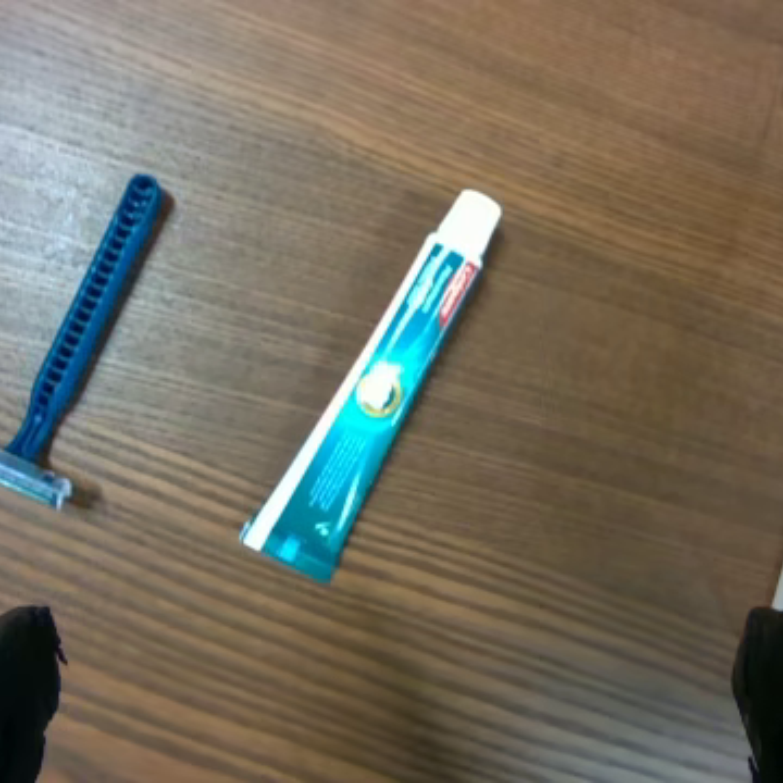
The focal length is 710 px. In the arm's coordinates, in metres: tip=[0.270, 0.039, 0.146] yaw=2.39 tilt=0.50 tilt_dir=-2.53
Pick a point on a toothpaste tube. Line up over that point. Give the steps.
Toothpaste tube: at (296, 531)
Spot straight below the gripper: (350, 503)
Error right in the picture ≈ -0.018 m
Error up in the picture ≈ -0.010 m
Picture right, in the arm's axes = (cos(yaw), sin(yaw)) = (cos(2.39), sin(2.39)) = (-0.731, 0.683)
Picture up, in the arm's axes = (-sin(yaw), cos(yaw)) = (-0.683, -0.731)
Move = error right × picture right + error up × picture up = -0.018 × (-0.731, 0.683) + (-0.010) × (-0.683, -0.731) = (0.020, -0.005) m
New position = tip + move = (0.270, 0.039) + (0.020, -0.005) = (0.290, 0.034) m
Distance to move = √(0.020² + (-0.005)²) = 0.021 m
Lined up already (within 0.02 m)? 0.021 ≥ 0.02, so no
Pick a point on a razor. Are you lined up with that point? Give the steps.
Razor: at (5, 466)
Spot straight below the gripper: (350, 503)
Error right in the picture ≈ -0.111 m
Error up in the picture ≈ 0.013 m
Picture right, in the arm's axes = (cos(yaw), sin(yaw)) = (cos(2.39), sin(2.39)) = (-0.731, 0.683)
Picture up, in the arm's axes = (-sin(yaw), cos(yaw)) = (-0.683, -0.731)
Move = error right × picture right + error up × picture up = -0.111 × (-0.731, 0.683) + 0.013 × (-0.683, -0.731) = (0.072, -0.085) m
New position = tip + move = (0.270, 0.039) + (0.072, -0.085) = (0.342, -0.046) m
Distance to move = √(0.072² + (-0.085)²) = 0.111 m
Lined up (within 0.02 m)? 0.111 ≥ 0.02, so no
